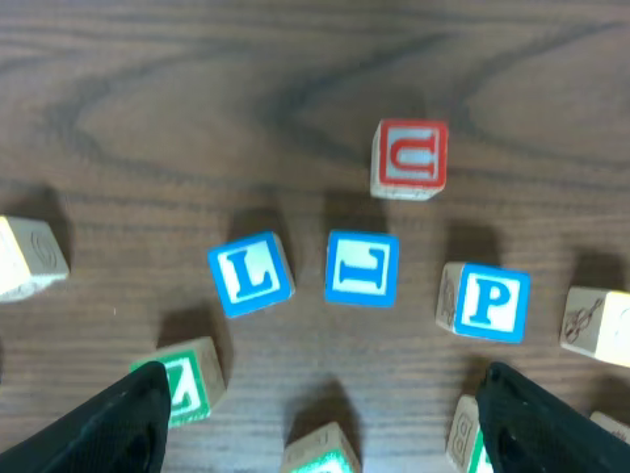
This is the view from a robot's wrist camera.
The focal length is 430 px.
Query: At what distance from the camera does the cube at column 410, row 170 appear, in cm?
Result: Around 18.6cm
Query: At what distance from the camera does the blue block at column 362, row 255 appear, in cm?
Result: Around 18.4cm
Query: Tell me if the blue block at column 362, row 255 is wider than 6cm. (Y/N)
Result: N
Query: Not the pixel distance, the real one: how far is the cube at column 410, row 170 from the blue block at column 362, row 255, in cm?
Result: Around 4.3cm
